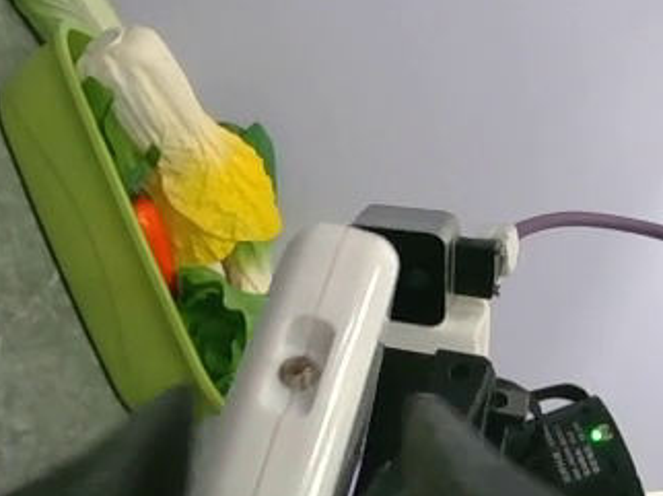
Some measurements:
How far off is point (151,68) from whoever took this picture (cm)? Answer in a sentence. The depth at point (151,68) is 61.6 cm.
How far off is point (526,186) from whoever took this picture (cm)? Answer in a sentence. The depth at point (526,186) is 85.7 cm.
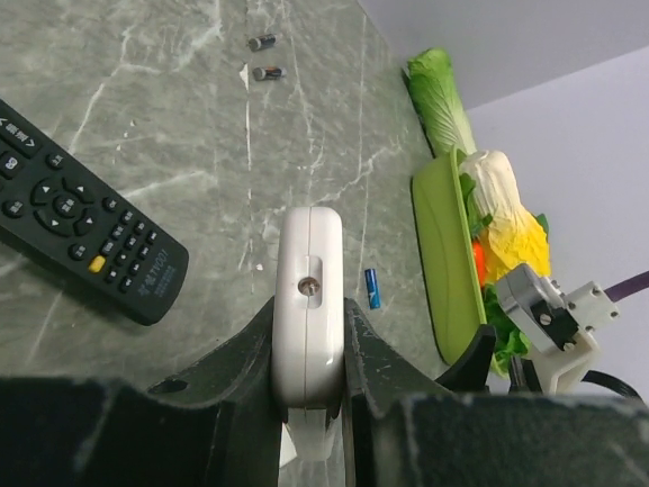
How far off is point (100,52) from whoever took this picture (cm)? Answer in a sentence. The depth at point (100,52) is 25.2 cm.
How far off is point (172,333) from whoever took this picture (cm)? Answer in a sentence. The depth at point (172,333) is 24.9 cm.
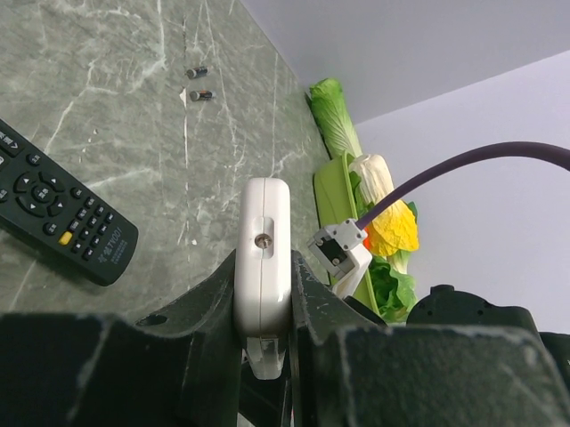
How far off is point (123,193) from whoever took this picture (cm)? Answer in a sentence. The depth at point (123,193) is 27.3 cm.
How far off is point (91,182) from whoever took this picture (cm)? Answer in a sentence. The depth at point (91,182) is 25.0 cm.
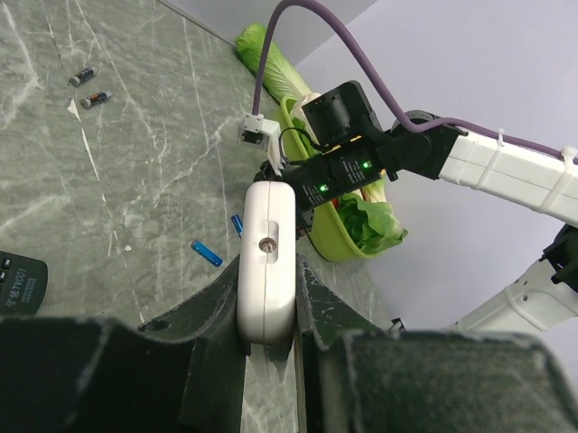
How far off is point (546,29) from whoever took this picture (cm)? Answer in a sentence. The depth at point (546,29) is 68.6 cm.
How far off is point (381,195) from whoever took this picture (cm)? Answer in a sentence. The depth at point (381,195) is 79.1 cm.
